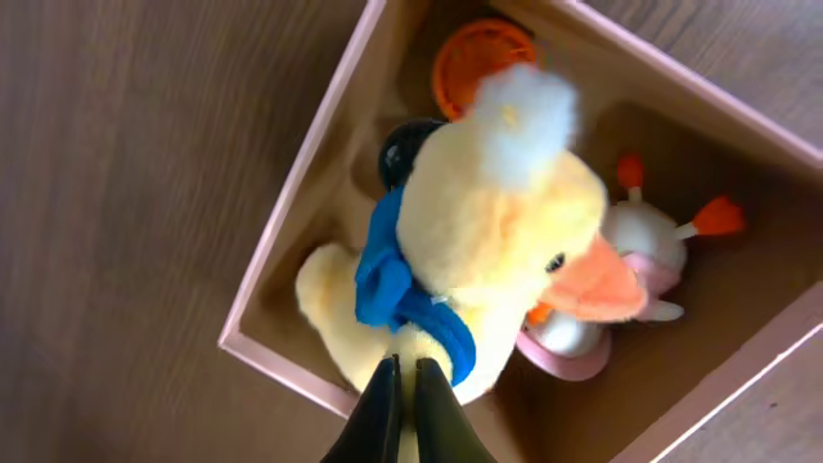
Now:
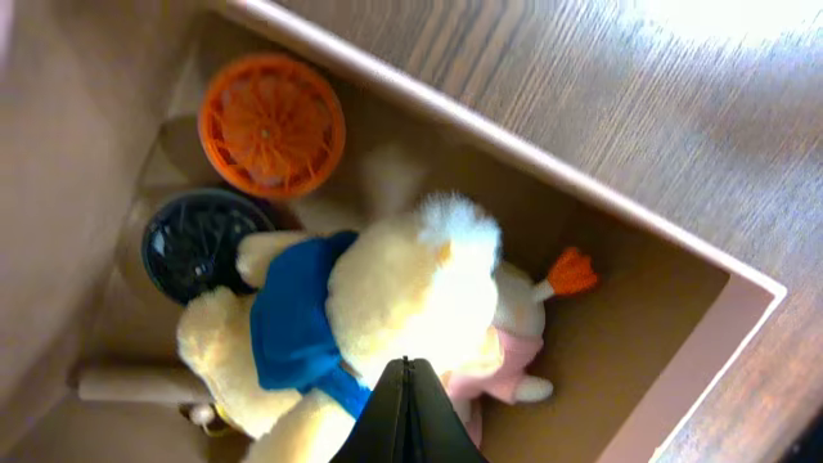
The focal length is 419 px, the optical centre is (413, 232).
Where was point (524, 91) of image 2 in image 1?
[700, 58]
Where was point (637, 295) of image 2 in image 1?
[782, 239]
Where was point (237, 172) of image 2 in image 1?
[451, 108]
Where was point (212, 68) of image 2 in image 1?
[441, 29]
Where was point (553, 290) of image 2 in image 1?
[697, 231]
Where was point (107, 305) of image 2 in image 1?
[337, 200]
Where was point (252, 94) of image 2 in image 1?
[473, 49]
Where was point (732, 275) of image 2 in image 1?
out of view
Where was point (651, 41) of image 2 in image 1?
out of view
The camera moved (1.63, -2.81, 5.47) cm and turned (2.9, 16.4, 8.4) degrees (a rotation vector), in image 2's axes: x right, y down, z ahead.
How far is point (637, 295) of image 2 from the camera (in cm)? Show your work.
Match in image 1: (782, 239)
Lens distortion: small
With the camera's turn undone = (782, 239) rotated by (-2.9, -16.4, -8.4) degrees = (607, 220)
Parallax in y = 220 − 295 = -75 px
Pixels from centre = 220 − 232 = -12 px
Depth = (focal length × move down − pixels from centre × move ahead) ÷ parallax = (419 × (-2.81) − (-12) × 5.47) ÷ (-75) = (-1177.39 − (-65.64)) ÷ (-75) = -1111.75 ÷ (-75) = 14.8 cm
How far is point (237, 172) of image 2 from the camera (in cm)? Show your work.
Match in image 1: (451, 108)
Lens distortion: small
With the camera's turn undone = (451, 108) rotated by (-2.9, -16.4, -8.4) degrees = (313, 133)
Parallax in x = 313 − 237 = 76 px
Pixels from centre = 313 − 413 = -100 px
Depth = (focal length × move right − pixels from centre × move ahead) ÷ parallax = (419 × 1.63 − (-100) × 5.47) ÷ 76 = (682.97 − (-547)) ÷ 76 = 1229.97 ÷ 76 = 16.2 cm
